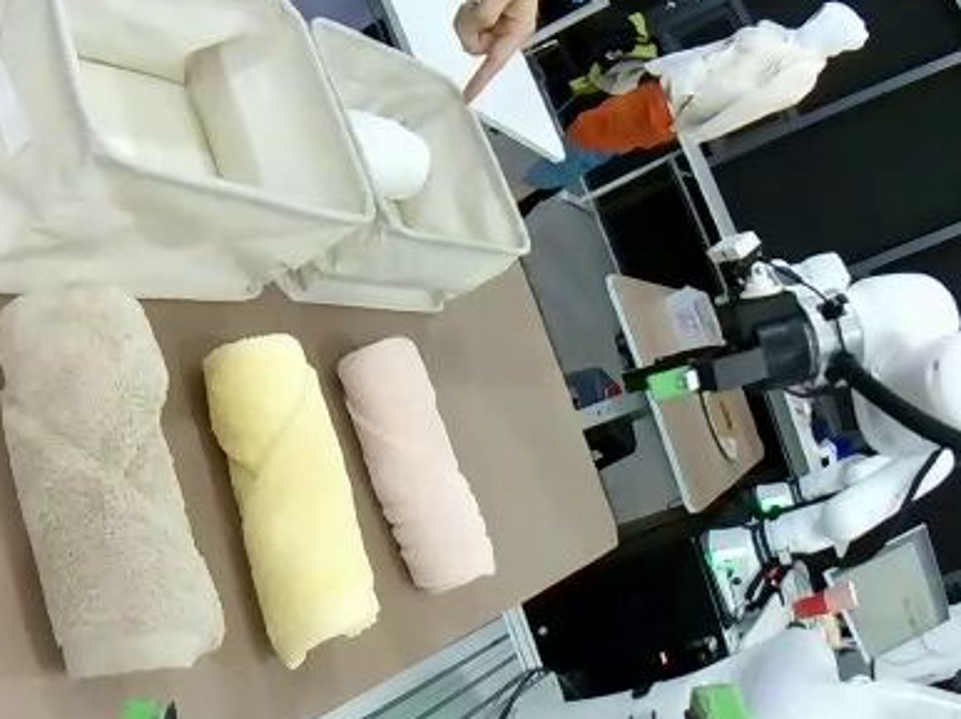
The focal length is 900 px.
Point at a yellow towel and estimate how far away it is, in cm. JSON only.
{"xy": [265, 401], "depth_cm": 58.6}
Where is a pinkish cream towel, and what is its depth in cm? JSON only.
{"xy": [431, 511], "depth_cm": 74.5}
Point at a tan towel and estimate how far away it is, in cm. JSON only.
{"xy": [128, 585], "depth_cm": 42.2}
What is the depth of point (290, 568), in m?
0.570
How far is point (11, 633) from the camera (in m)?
0.437
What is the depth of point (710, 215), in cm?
439.7
